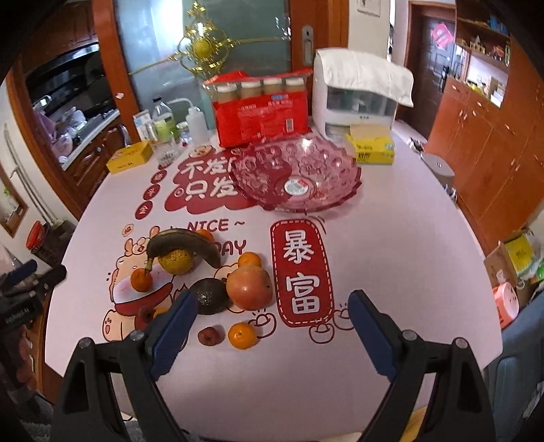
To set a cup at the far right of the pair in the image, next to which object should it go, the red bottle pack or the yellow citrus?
the red bottle pack
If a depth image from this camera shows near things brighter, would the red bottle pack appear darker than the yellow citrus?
yes
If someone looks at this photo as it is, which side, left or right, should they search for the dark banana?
left
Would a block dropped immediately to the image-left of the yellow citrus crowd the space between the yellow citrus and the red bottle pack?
no
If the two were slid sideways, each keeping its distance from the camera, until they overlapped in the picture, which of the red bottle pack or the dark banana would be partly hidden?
the red bottle pack
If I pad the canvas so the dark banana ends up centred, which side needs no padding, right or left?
right
